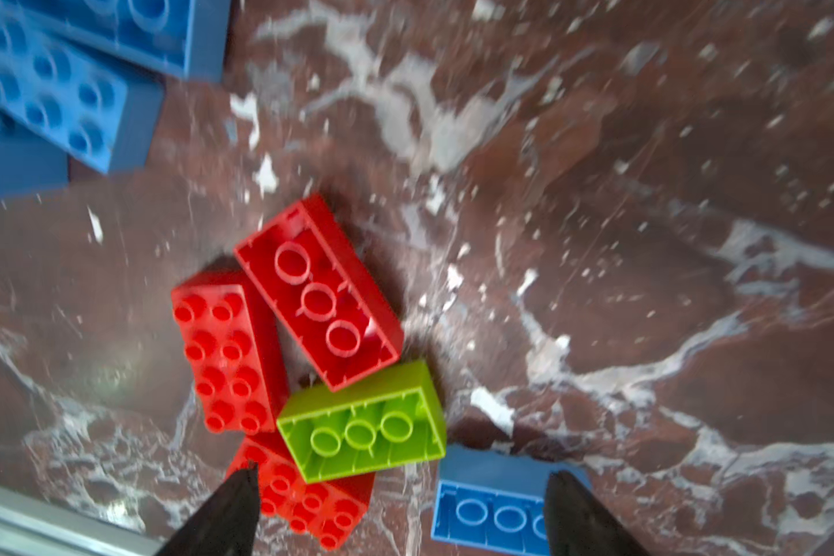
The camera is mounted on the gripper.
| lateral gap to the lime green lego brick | left by 0.009 m |
